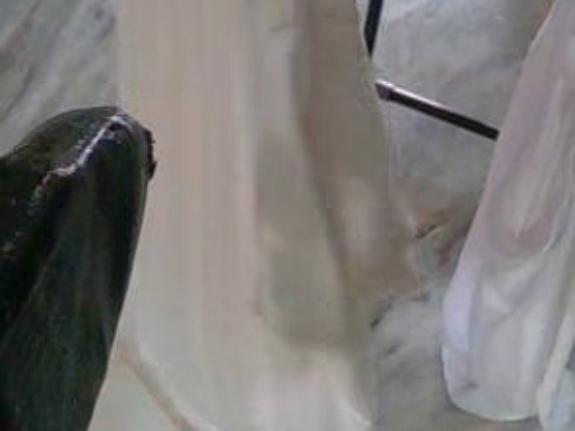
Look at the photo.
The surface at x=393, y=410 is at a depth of 0.814 m.
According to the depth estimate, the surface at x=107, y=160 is 0.083 m from the camera.
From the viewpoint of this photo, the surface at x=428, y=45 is 1.088 m away.
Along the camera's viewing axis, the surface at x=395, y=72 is 1.052 m out.
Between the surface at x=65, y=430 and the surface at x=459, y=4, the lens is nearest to the surface at x=65, y=430.
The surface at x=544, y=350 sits 0.658 m from the camera.
